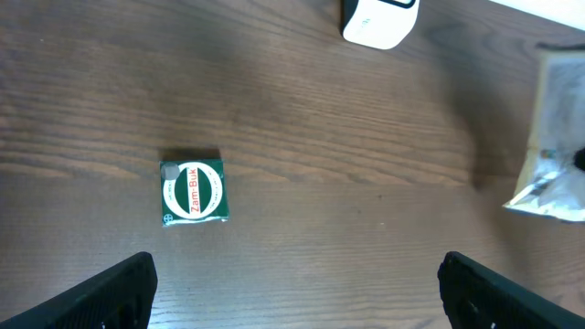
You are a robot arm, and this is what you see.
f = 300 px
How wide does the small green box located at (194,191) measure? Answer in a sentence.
Edge to edge, the small green box located at (194,191) spans 61 mm.
